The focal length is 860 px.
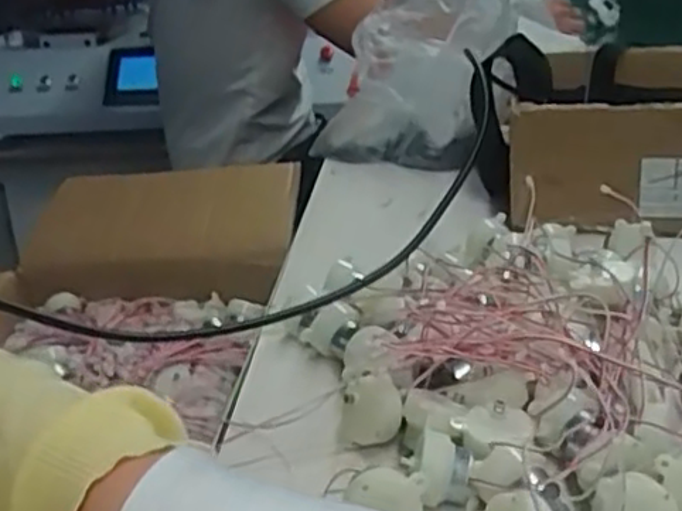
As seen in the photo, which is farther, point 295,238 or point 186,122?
point 186,122

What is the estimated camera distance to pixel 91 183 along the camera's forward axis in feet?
2.900

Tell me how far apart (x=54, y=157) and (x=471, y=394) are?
1447 mm

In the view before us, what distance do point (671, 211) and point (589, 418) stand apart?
0.987ft

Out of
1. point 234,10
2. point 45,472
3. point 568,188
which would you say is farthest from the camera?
point 234,10

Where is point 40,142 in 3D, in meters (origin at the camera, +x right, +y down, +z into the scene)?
(-0.586, -0.222, 1.694)

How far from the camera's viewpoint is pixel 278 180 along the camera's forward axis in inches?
33.47

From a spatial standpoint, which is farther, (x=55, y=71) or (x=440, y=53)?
(x=55, y=71)

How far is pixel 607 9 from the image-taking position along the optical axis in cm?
157.9

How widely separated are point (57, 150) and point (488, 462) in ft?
4.874

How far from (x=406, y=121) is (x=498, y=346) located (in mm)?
448

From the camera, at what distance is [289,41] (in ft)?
3.896

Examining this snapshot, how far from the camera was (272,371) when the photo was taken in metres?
0.524

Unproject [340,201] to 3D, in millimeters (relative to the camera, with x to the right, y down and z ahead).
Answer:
(-1, -51, 809)

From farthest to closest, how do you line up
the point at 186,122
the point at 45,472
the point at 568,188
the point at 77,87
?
the point at 77,87 > the point at 186,122 > the point at 568,188 > the point at 45,472

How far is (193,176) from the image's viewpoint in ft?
2.916

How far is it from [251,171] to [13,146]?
1017mm

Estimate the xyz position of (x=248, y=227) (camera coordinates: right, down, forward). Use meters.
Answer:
(-0.089, -0.027, 0.827)

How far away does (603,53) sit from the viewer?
782 mm

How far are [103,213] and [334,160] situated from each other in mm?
238

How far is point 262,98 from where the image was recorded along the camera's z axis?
122.4cm

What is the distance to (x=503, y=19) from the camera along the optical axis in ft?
2.556

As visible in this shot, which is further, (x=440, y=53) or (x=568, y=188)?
(x=440, y=53)
